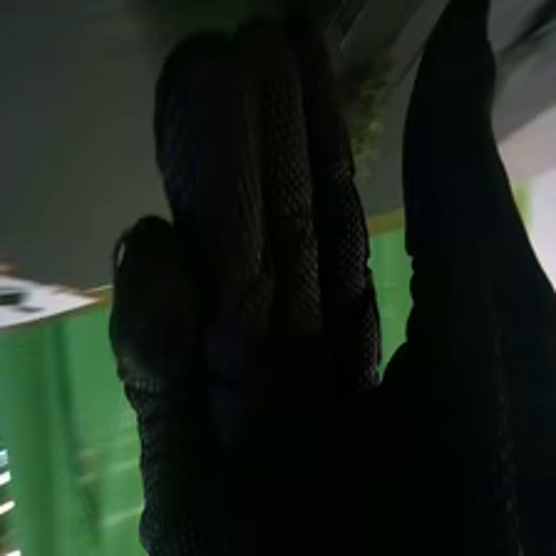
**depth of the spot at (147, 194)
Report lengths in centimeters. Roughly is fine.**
19 cm

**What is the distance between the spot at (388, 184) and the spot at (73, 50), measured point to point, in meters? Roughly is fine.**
0.27 m

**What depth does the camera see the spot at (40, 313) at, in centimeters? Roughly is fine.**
34 cm

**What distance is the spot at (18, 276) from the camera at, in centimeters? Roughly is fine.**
23 cm

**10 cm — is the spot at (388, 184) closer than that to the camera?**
nope

